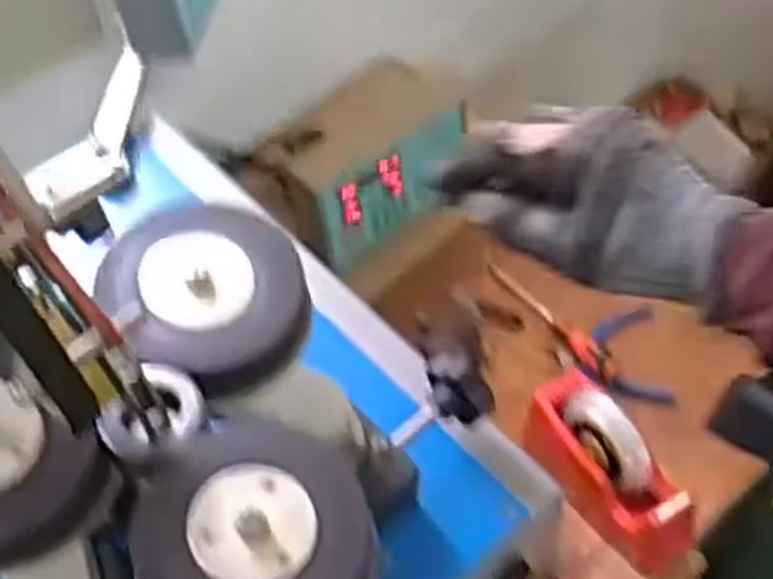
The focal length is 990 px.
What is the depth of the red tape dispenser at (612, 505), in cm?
99.5
